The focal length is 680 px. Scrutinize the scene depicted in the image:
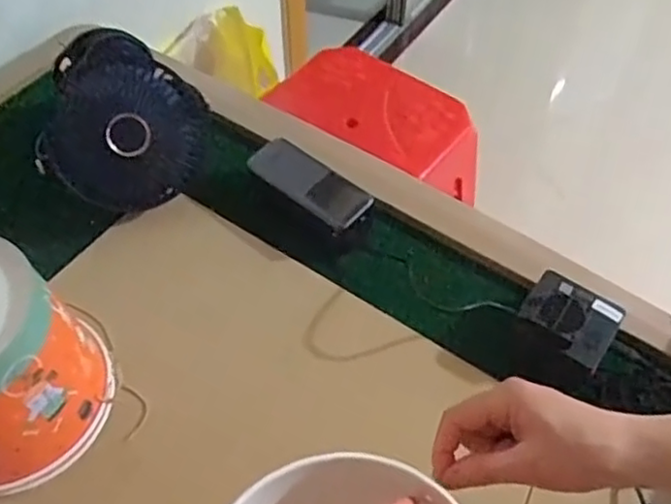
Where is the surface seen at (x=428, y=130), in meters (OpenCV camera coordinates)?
(0.137, -0.180, 1.011)

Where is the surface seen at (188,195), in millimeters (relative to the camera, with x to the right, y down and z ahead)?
(-151, -58, 703)

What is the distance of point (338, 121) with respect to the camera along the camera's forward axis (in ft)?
3.318

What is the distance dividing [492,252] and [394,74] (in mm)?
484

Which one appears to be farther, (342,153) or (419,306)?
(342,153)

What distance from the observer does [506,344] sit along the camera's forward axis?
587 millimetres

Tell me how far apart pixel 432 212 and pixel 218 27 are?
0.712 metres

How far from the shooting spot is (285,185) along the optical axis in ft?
2.207

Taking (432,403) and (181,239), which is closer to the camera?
(432,403)

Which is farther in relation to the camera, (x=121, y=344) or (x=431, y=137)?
(x=431, y=137)

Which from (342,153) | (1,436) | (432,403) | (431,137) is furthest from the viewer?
(431,137)

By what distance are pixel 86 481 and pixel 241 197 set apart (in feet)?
0.972

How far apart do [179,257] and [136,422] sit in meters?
0.168

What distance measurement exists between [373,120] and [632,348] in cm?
54.6

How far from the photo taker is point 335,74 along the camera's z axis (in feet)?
3.418

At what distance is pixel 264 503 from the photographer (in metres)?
0.400

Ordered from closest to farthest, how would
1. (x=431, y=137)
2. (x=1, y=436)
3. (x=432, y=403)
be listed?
(x=1, y=436)
(x=432, y=403)
(x=431, y=137)

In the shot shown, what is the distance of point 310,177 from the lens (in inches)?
26.55

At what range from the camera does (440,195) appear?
716 mm

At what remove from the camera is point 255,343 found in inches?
24.41

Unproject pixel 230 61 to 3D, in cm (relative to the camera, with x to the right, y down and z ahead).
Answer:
(-19.4, -35.2, 126.5)

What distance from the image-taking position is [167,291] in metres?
0.644

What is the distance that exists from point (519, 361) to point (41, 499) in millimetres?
399
